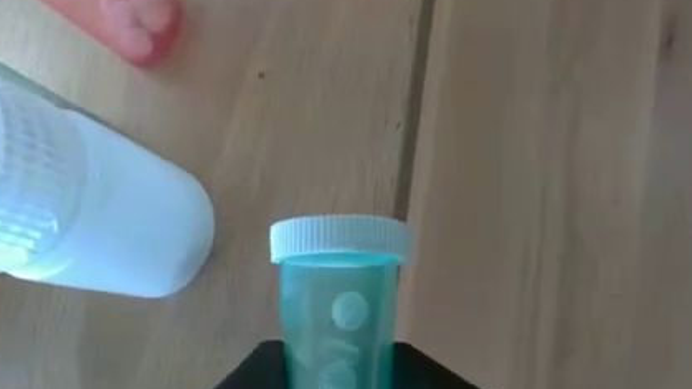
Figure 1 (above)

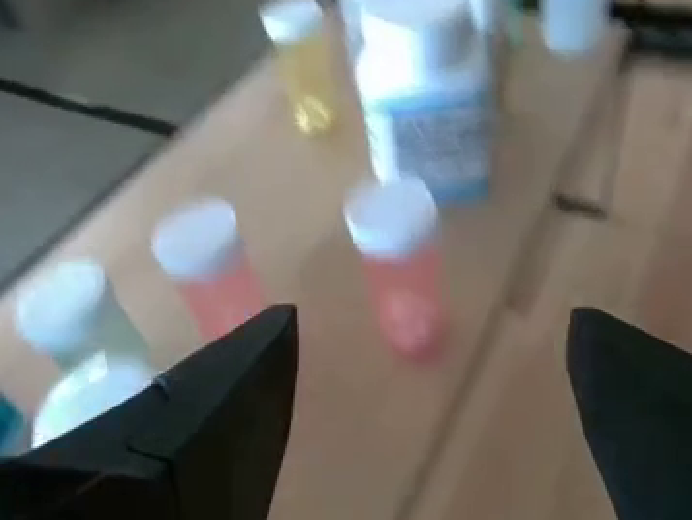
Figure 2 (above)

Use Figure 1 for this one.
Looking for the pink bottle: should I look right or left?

left

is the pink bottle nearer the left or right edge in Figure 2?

left

